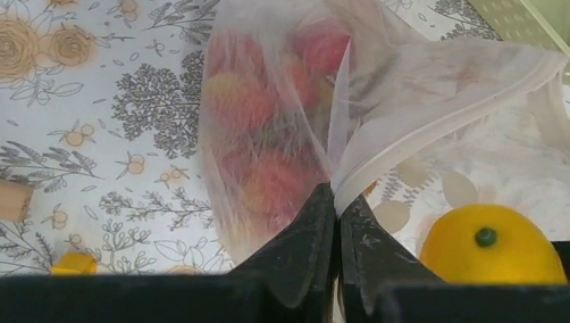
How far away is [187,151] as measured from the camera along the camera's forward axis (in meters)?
0.39

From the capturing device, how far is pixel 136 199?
0.39 metres

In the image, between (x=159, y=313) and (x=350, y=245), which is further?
(x=350, y=245)

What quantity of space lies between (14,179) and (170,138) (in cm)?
11.5

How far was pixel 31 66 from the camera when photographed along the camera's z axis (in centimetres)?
37.2

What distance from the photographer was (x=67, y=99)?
37.7cm

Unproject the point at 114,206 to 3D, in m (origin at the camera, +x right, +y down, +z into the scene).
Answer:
(-0.128, 0.033, 0.393)

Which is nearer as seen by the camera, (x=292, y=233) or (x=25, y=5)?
(x=292, y=233)

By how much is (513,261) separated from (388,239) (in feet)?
0.23

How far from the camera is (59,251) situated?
0.40 meters

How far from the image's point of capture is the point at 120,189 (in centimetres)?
39.1

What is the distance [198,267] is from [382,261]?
0.34 metres

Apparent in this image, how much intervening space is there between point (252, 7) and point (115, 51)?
0.355 feet

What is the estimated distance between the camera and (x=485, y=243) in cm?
14.8

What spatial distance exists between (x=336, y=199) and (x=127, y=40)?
29.6 cm

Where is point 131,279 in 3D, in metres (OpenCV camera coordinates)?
(-0.011, 0.008, 0.036)

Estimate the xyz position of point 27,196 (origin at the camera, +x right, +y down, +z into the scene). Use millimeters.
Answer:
(-184, 24, 379)

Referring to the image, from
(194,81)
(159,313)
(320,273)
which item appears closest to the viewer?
(159,313)

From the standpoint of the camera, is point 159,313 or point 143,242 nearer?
point 159,313

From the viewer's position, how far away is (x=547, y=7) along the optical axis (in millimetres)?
389

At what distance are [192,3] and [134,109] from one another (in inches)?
3.58

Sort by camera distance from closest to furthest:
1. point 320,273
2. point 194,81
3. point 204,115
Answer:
point 320,273 → point 204,115 → point 194,81

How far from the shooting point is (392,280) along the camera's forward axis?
0.254 ft
